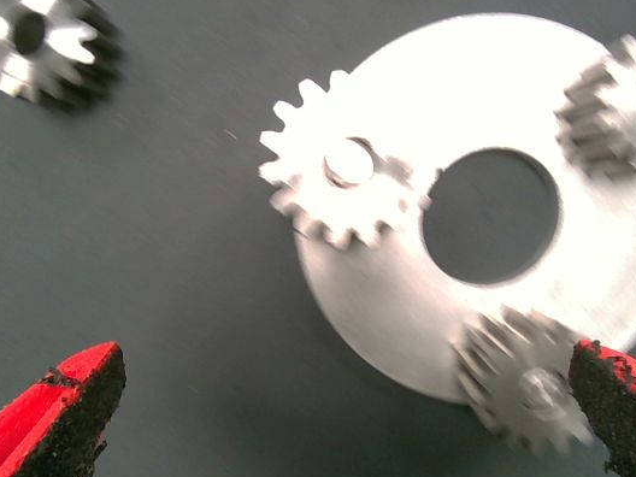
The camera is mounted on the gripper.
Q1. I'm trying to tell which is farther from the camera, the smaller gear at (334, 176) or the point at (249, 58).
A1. the point at (249, 58)

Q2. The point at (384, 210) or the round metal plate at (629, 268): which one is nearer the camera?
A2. the point at (384, 210)

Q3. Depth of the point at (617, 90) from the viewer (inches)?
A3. ~5 in

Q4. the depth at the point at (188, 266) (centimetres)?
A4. ~18 cm

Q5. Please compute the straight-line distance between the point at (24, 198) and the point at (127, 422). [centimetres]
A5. ~10 cm

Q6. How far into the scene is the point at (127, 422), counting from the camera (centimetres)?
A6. ~18 cm

